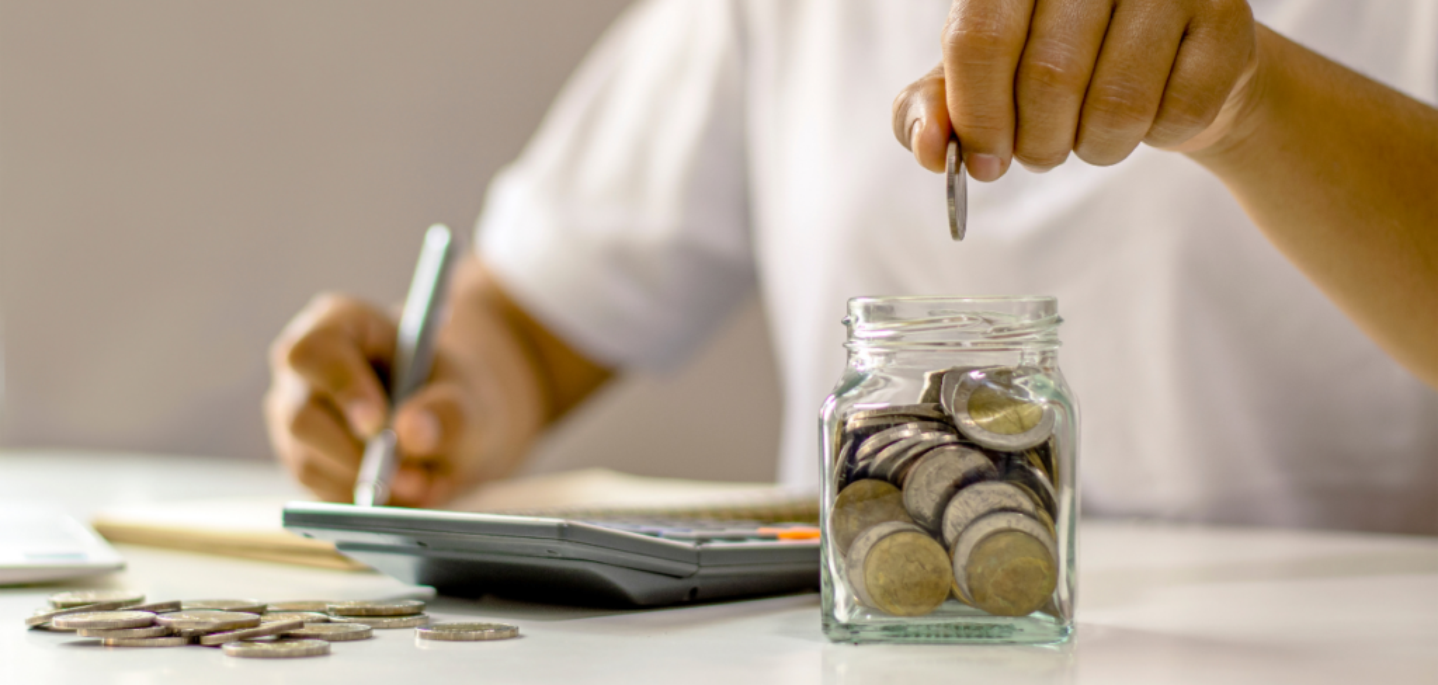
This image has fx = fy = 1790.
distance the calculator at (x=570, y=555) and the glass jar at (x=950, y=473)
1) 0.196 metres
2) 0.103 metres
2
narrower than 0.1 metres, the glass jar?
1) Yes
2) No
1
How long is the silver coin at (x=985, y=506) please?
1) 0.045 metres
2) 0.020 metres
3) 0.098 metres
2
